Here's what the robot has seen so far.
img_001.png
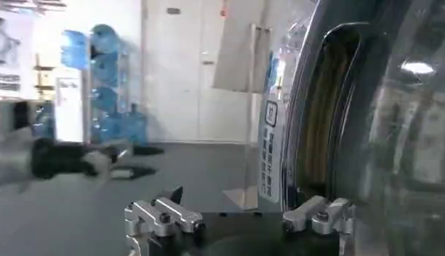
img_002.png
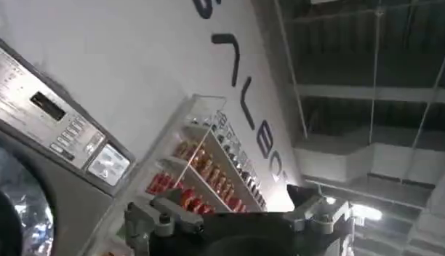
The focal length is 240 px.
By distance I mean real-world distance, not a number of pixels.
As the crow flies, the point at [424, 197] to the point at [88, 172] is 5.8m.
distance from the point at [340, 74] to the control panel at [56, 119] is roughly 3.9m
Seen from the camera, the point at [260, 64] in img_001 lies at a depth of 1.5m.
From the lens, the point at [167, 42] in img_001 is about 3.1m away.
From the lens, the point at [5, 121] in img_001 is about 0.3m away.
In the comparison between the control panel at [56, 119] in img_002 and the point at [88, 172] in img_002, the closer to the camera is the control panel at [56, 119] in img_002.
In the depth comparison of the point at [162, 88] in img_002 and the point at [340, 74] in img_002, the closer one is the point at [162, 88] in img_002.
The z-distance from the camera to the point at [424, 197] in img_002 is 4.5m.
